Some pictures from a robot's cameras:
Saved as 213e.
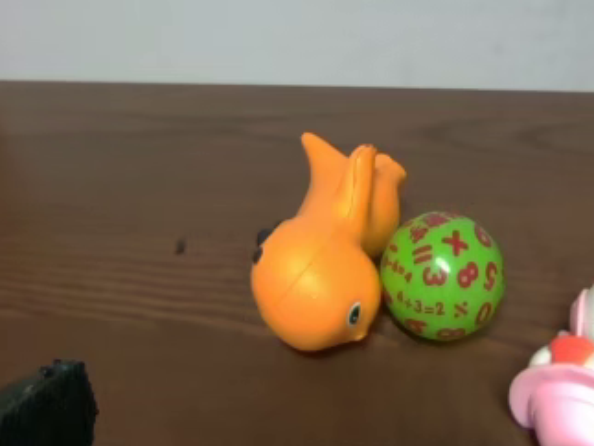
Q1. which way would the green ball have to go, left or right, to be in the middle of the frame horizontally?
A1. left

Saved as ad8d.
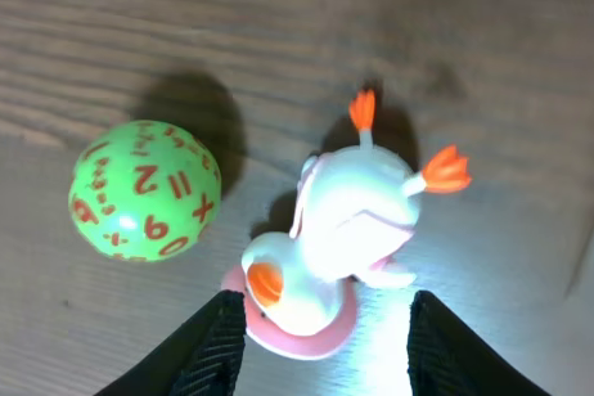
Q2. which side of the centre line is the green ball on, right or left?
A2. left

